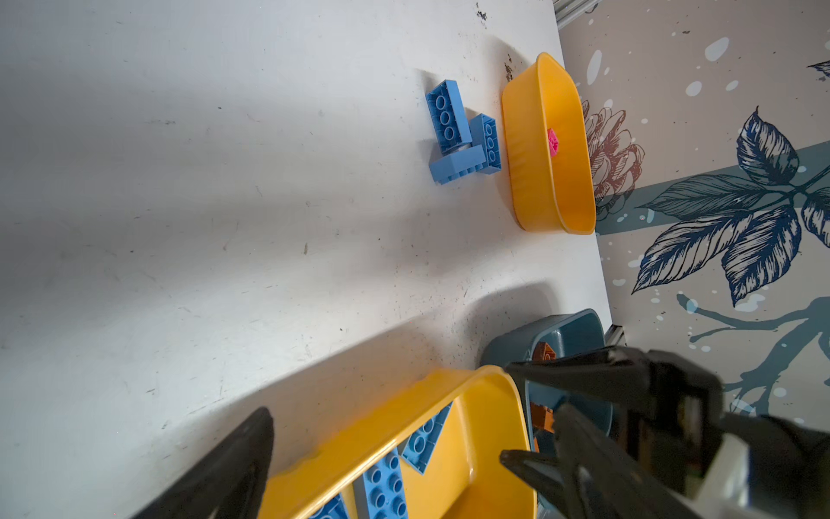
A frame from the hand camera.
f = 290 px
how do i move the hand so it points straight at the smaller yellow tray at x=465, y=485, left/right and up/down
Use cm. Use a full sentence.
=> In the wrist camera view, aligning the jaws with the smaller yellow tray at x=465, y=485 takes a move of 5.5 cm right and 24.4 cm down.
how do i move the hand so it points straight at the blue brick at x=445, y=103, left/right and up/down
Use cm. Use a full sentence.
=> In the wrist camera view, aligning the jaws with the blue brick at x=445, y=103 takes a move of 3.9 cm right and 8.1 cm up.
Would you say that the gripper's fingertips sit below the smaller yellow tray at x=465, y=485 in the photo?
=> No.
